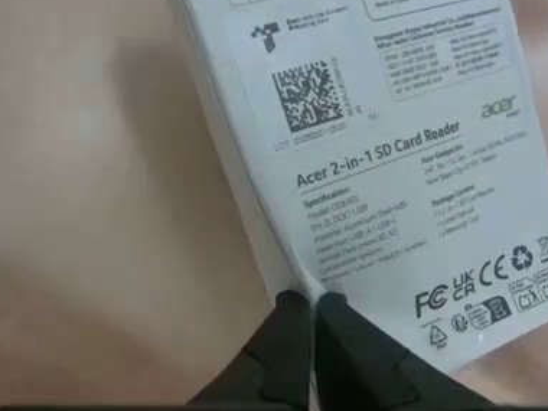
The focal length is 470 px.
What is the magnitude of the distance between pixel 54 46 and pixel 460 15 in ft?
0.335

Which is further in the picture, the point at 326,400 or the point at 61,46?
the point at 61,46

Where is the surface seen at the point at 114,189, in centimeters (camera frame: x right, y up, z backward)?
(-4.1, 0.4, -12.1)

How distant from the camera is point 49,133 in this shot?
0.116 meters

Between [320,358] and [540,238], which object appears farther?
[540,238]

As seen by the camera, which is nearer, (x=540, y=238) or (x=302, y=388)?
(x=302, y=388)

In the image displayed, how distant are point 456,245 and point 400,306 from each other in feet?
0.070

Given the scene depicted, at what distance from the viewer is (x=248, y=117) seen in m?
0.102

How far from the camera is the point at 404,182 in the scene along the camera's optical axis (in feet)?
0.370

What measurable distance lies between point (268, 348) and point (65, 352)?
6.3cm

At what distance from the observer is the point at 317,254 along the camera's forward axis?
10.6cm

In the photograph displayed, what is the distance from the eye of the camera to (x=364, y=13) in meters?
0.110

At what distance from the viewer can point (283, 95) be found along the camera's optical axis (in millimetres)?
104

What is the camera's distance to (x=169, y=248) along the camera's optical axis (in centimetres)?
12.6

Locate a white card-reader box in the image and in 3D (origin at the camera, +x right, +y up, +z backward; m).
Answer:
(381, 155), at (0.025, 0.012, -0.111)

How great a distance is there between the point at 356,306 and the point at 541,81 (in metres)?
0.165

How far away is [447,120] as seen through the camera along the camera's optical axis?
117mm

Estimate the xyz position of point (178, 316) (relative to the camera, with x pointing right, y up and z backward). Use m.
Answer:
(-0.026, -0.030, -0.124)
